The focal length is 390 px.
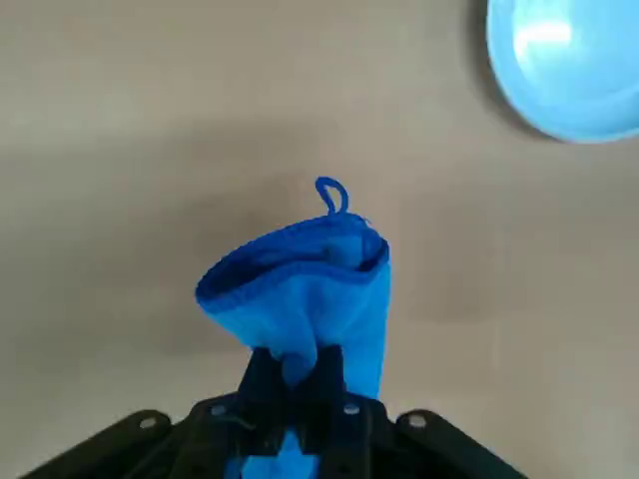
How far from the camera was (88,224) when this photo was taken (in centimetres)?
36.5

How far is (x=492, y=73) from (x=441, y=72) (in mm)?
42

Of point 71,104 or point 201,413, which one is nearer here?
point 201,413

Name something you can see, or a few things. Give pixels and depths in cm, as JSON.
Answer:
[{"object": "plastic plate", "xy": [564, 65], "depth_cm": 31.1}, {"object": "blue cloth", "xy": [305, 293], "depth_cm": 13.0}]

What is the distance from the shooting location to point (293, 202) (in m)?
0.358

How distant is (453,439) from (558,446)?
19.39 inches

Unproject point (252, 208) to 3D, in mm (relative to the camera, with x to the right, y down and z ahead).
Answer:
(-66, -33, 360)

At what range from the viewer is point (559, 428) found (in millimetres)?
451

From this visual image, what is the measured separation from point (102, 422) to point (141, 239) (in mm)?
245

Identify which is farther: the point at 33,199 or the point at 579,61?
the point at 33,199

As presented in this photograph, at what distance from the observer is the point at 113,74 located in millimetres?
321

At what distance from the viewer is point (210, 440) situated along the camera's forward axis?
0.085 m

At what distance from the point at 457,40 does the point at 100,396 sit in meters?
0.514

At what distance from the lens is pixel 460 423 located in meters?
0.448

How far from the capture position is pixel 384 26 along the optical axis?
309 millimetres

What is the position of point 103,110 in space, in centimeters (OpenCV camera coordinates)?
(-18.9, -11.5, 33.0)

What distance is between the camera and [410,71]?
0.320m

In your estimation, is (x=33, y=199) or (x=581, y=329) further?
(x=581, y=329)
